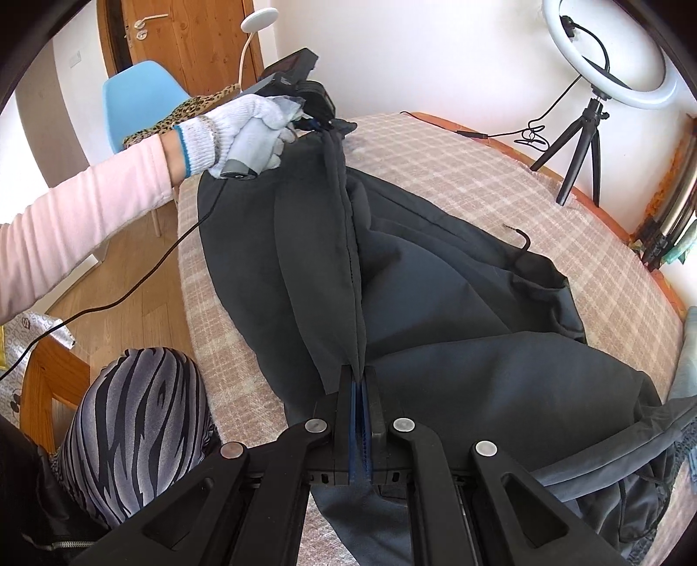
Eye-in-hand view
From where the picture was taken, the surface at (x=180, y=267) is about 267 mm away.
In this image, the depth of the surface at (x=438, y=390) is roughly 149 mm.
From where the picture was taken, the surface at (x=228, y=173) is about 217 mm away.
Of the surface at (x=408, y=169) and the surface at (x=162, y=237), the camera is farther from the surface at (x=162, y=237).
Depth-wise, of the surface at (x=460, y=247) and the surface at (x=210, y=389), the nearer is the surface at (x=210, y=389).
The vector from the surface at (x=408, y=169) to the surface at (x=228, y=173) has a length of 248 mm.
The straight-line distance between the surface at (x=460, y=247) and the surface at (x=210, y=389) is 251 mm.
